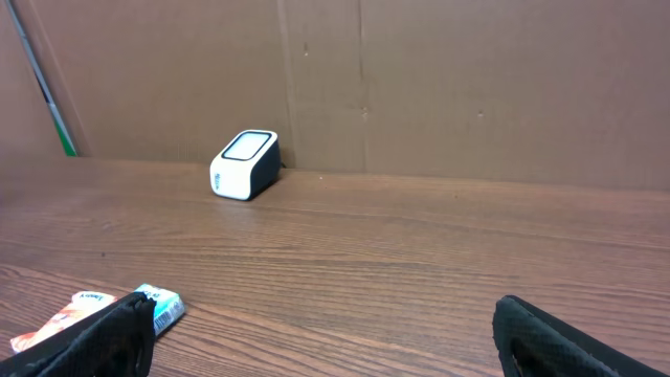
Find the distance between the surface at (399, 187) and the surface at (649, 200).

Approximately 35.6 centimeters.

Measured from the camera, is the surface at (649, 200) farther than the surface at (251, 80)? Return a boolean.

False

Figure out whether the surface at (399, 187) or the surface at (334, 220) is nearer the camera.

The surface at (334, 220).

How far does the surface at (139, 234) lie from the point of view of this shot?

Approximately 50.7 centimeters.

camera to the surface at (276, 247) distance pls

Approximately 44.9 centimeters.

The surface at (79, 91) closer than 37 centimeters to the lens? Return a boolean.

False

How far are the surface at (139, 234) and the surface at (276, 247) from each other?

Approximately 22.4 centimeters.

